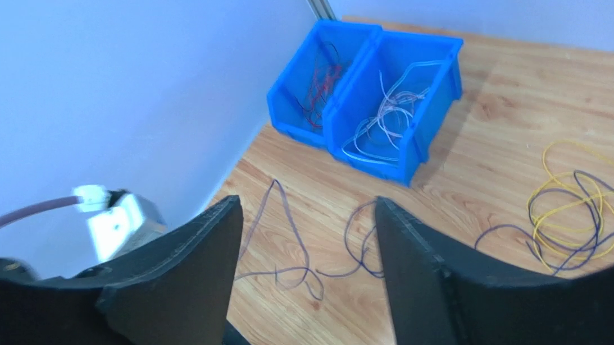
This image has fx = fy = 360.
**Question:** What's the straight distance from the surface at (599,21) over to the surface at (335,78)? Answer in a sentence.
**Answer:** A string stretched from the surface at (599,21) to the surface at (335,78) would measure 46.1 centimetres.

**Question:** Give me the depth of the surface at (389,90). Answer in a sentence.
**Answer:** The distance from the camera to the surface at (389,90) is 71.0 centimetres.

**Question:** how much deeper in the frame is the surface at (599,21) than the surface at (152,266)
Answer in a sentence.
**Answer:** Compared with the surface at (152,266), the surface at (599,21) is farther from the lens by 45.1 centimetres.

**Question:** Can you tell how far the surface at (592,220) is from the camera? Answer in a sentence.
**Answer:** The surface at (592,220) appears at a camera distance of 47.4 centimetres.

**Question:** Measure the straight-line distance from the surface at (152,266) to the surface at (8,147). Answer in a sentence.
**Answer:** The real-world distance between the surface at (152,266) and the surface at (8,147) is approximately 63.9 centimetres.

